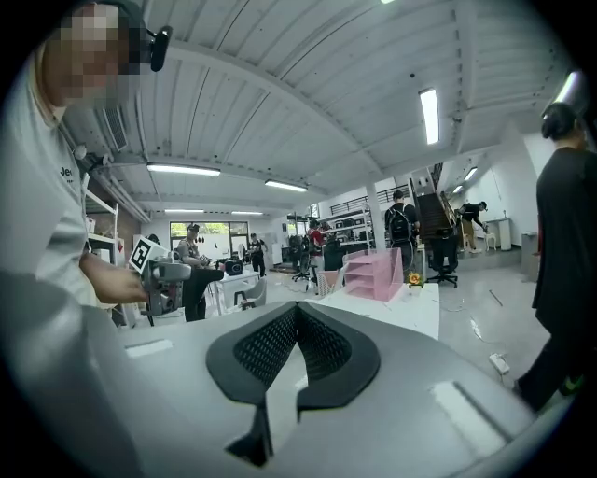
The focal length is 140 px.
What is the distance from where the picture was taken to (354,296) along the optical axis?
90.5 centimetres

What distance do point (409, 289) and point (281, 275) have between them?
4845 millimetres

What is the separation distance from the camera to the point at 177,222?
4.73 metres

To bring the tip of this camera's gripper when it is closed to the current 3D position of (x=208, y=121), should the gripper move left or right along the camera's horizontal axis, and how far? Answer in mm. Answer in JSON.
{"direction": "left", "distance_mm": 1240}

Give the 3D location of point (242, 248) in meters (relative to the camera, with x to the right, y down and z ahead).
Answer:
(-0.971, 0.250, 2.292)

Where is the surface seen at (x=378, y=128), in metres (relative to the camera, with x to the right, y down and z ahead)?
(1.343, -1.796, 1.874)

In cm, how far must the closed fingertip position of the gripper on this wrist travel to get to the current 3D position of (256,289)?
179.2

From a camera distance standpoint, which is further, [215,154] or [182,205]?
[182,205]

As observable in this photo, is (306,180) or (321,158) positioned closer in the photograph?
(321,158)

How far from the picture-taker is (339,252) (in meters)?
2.28

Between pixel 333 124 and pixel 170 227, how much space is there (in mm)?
6509

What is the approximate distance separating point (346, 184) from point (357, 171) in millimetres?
744

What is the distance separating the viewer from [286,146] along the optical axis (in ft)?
7.54

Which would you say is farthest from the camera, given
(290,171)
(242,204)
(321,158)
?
(242,204)

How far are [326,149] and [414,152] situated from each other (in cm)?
217.9

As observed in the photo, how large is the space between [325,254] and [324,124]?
1.95m

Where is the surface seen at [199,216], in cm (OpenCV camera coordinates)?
(-418.0, -75.1, 515.2)

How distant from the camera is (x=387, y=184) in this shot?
26.902ft

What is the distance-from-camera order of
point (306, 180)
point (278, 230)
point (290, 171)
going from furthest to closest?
point (278, 230) > point (306, 180) > point (290, 171)

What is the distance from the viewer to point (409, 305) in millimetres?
598

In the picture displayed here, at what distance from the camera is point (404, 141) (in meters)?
2.14

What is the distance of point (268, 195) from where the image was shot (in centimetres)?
464.0

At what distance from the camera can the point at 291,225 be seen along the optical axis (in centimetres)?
642.3

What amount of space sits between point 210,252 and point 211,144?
4759 millimetres

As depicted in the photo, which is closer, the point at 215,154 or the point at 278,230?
the point at 215,154

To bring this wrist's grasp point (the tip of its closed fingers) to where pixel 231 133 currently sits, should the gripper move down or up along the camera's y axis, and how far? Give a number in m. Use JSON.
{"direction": "up", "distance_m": 1.596}

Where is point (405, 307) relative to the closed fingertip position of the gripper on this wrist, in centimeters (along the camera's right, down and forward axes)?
(57.3, 33.9, 49.0)
